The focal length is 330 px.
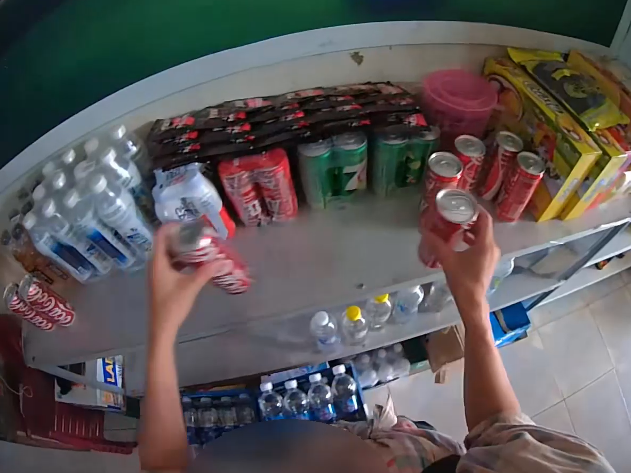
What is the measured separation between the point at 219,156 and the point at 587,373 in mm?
1840

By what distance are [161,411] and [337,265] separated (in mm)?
353

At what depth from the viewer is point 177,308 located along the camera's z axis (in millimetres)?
359

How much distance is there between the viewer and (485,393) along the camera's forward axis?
34.3cm

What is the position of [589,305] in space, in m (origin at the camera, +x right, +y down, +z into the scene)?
(1.482, 0.356, 1.295)

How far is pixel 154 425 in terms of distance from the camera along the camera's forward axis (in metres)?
0.31

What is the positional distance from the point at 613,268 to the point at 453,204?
1.77 metres

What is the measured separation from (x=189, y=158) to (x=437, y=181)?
394 mm

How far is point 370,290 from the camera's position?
531mm

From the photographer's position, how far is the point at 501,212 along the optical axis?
543 millimetres

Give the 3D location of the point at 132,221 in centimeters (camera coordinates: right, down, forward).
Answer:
(-30.9, -3.1, 48.9)

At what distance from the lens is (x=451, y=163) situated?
1.512 feet

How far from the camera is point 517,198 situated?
1.623 feet

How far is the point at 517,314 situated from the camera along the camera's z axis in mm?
1166

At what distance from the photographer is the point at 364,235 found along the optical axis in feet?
1.83

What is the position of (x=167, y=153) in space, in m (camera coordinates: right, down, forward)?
(-0.252, -0.142, 0.501)

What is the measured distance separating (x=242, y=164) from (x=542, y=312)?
1613 millimetres

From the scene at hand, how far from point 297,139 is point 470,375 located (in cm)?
43.1
